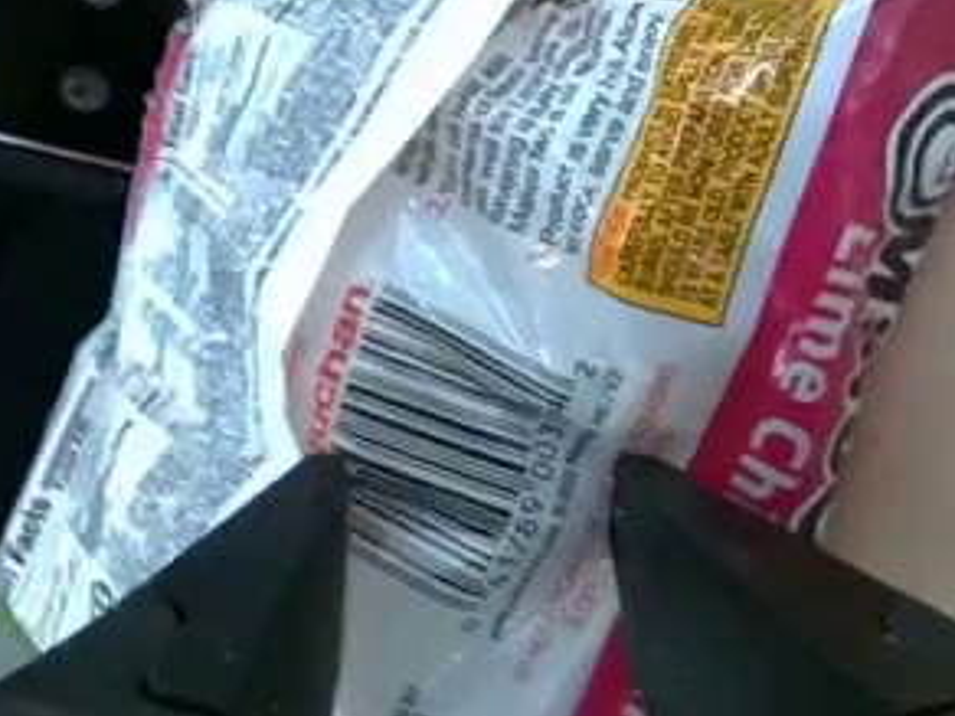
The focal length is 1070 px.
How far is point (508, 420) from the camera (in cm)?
9.2
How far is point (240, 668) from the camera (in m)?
0.063
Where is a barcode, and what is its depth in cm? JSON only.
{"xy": [452, 403], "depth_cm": 9.4}
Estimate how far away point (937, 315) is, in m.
0.105
